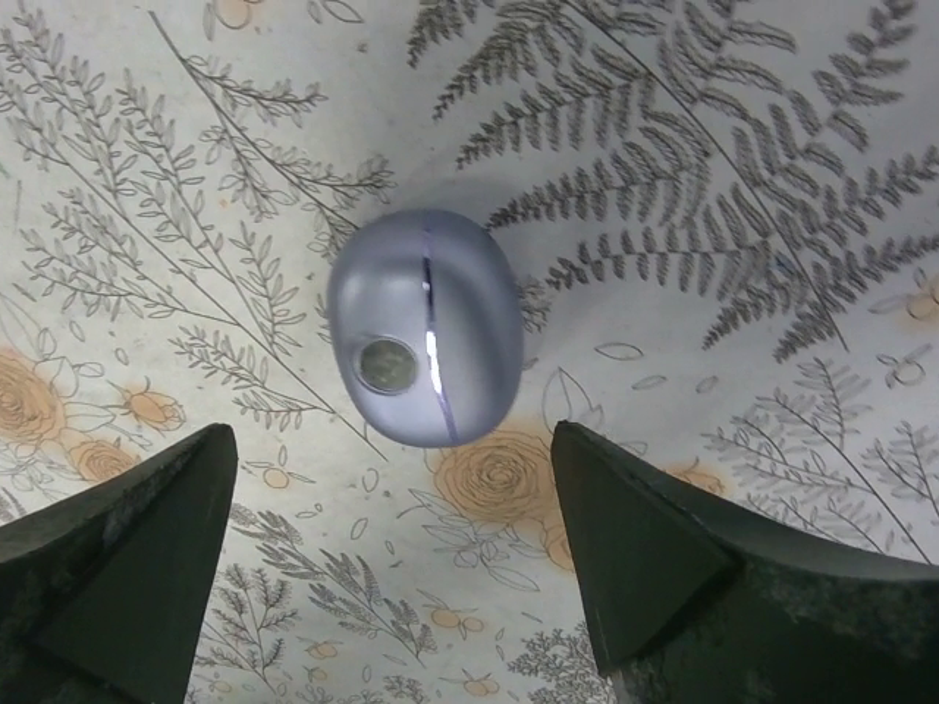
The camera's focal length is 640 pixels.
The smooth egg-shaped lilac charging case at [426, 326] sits 0.03 m from the gripper's fingertips.
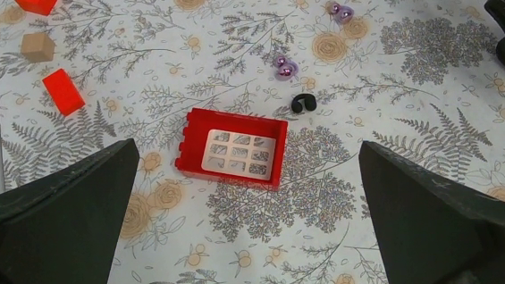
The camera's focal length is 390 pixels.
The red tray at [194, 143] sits 0.24 m from the gripper's fingertips.
